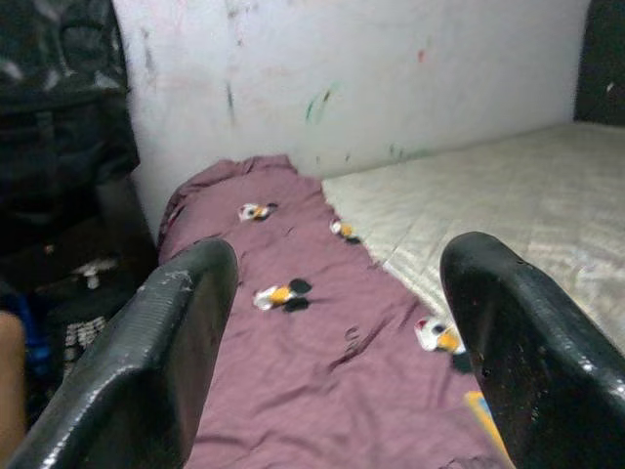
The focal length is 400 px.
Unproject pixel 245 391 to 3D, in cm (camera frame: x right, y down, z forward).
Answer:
(-10.2, 23.6, 59.4)

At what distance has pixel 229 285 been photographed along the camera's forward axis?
101 mm

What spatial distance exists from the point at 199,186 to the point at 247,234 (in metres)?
0.347

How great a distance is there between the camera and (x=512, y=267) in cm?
7.6

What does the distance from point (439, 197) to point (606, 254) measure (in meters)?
0.461

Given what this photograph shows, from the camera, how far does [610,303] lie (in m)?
0.664

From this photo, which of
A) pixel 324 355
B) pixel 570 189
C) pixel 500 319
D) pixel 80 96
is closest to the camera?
pixel 500 319

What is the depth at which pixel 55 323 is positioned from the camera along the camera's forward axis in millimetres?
1013

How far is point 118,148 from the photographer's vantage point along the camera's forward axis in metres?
0.987

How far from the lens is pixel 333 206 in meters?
1.227

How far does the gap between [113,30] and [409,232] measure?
1020 mm

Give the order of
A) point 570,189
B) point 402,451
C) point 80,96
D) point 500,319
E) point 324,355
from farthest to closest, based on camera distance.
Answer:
1. point 570,189
2. point 80,96
3. point 324,355
4. point 402,451
5. point 500,319

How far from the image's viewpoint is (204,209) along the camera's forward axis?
46.24 inches

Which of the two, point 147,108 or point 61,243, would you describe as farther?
point 147,108

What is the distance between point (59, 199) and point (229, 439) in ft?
2.376

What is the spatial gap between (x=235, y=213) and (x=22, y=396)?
638 millimetres

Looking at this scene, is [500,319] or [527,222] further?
[527,222]

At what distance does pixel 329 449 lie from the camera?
0.481 meters

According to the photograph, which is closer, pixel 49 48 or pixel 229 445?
pixel 229 445

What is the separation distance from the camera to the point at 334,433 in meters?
0.501

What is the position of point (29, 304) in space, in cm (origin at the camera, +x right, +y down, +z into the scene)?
(-73.3, 18.4, 102.5)

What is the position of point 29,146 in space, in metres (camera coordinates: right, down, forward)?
(-0.627, -0.192, 0.878)

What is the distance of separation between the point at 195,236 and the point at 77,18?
2.327ft
